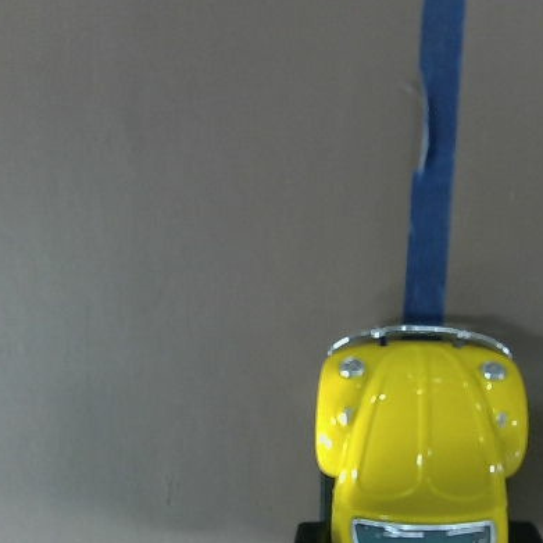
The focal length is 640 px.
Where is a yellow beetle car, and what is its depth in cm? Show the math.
Position in the image: (421, 424)
Endpoints: (332, 493), (506, 493)
Size in pixels = 506 - 332 = 174 px
Physical size ≈ 3.4 cm
Depth = focal length × physical size / size in pixels = 640 × 3.4 / 174 = 12.5 cm
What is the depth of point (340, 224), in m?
0.16
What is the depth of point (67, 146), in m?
0.16
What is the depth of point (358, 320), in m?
0.16
